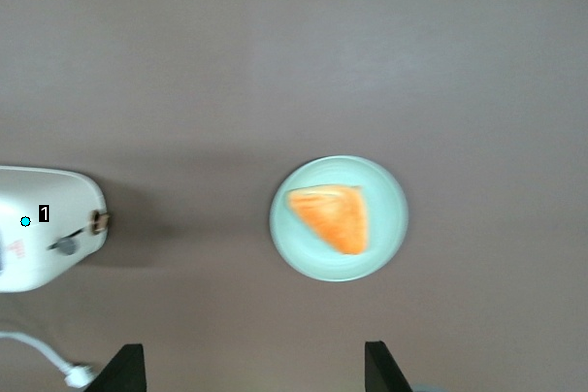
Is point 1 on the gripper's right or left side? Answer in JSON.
{"answer": "left"}
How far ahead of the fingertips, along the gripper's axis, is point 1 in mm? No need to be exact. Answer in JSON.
{"answer_mm": 284}
